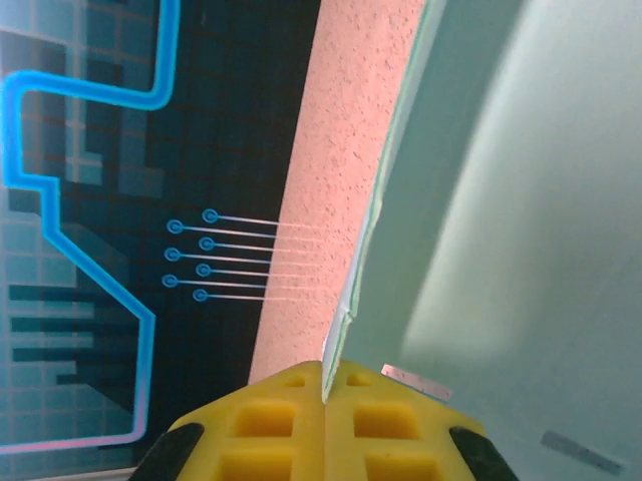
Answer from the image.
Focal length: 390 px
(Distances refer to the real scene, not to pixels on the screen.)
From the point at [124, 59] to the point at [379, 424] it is 0.436 meters.
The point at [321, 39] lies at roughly 0.405 meters from the camera.
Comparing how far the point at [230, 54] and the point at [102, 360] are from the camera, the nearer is the point at [230, 54].
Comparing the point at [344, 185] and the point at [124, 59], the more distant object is the point at [124, 59].
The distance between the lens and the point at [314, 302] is 0.359 meters.
